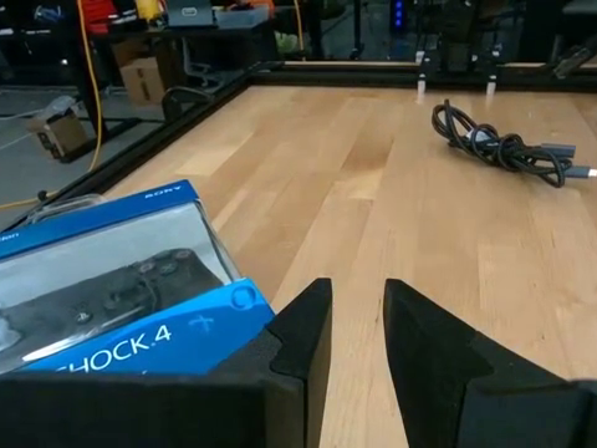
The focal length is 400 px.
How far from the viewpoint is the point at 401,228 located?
13.89 inches

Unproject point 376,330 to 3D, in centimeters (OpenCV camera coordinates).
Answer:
(5.1, 7.0, 26.2)

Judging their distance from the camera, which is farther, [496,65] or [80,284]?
[496,65]

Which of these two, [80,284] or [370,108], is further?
[370,108]

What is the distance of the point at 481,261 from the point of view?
0.307 m

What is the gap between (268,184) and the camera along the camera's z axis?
1.447 feet

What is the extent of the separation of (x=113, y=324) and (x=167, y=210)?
94mm

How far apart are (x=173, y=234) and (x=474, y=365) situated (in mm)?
263

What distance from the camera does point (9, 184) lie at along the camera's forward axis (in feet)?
8.255

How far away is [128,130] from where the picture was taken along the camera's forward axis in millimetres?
3090

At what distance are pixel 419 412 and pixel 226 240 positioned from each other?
0.301m

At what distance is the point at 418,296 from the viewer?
0.091m

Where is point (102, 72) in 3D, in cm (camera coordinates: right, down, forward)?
(-179.8, -139.0, 379.5)

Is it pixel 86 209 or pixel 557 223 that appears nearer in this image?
pixel 86 209

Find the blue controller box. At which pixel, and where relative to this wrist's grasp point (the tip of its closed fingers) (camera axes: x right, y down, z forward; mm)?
(69, 299), offset (-156, 26, 144)

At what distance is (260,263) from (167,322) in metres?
0.136

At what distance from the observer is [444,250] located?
32.1 centimetres

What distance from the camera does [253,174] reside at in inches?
18.26
